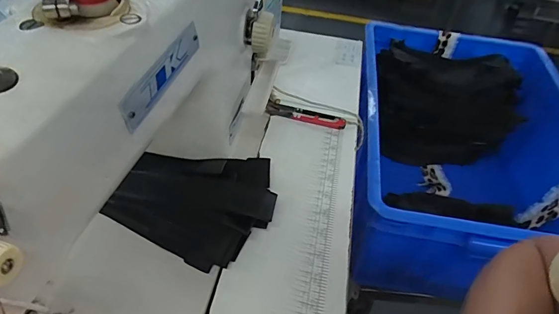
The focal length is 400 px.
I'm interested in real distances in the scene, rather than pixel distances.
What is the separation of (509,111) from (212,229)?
0.67 metres

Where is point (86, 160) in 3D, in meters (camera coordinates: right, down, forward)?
(-0.095, 0.002, 0.195)

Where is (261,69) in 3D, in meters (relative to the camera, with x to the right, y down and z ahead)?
(-0.022, -0.108, 0.489)

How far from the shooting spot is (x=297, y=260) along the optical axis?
0.37m

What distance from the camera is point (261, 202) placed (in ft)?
1.23

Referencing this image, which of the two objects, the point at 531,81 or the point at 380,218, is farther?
the point at 531,81

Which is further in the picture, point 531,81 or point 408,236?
point 531,81

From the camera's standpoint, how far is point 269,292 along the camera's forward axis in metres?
0.34

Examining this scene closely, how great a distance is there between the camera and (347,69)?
24.60 inches

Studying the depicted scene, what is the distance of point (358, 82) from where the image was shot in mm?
628

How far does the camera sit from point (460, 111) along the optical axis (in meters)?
0.76

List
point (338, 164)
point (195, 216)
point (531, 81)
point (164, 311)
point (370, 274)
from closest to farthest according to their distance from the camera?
1. point (164, 311)
2. point (195, 216)
3. point (338, 164)
4. point (370, 274)
5. point (531, 81)

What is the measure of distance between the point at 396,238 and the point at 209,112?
291 mm

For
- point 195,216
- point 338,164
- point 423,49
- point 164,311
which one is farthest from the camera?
point 423,49

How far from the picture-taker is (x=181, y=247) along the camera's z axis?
1.189 ft

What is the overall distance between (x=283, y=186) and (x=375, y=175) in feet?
0.49

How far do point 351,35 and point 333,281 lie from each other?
2.43 metres

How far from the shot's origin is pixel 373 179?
0.51 metres

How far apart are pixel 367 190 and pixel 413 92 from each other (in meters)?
0.34

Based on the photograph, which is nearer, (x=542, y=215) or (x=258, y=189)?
(x=258, y=189)

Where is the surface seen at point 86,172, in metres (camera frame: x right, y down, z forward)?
(-0.095, 0.007, 0.195)

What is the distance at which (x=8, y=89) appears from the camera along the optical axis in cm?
17.2

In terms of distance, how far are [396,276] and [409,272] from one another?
2.7 centimetres
